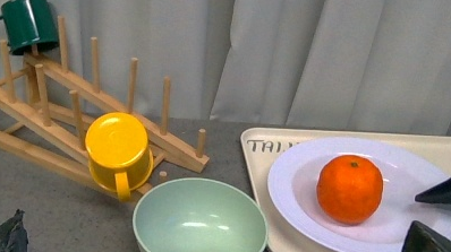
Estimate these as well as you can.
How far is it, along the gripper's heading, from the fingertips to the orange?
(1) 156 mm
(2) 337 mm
(2) 337 mm
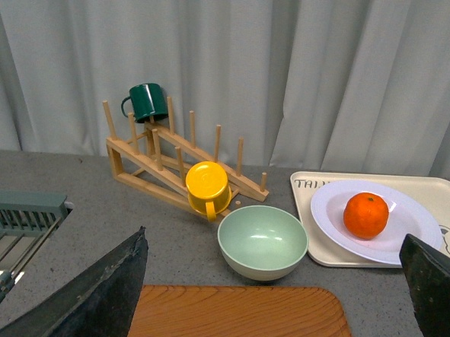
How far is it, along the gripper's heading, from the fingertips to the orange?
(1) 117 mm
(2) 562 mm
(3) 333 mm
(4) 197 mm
(3) 333 mm
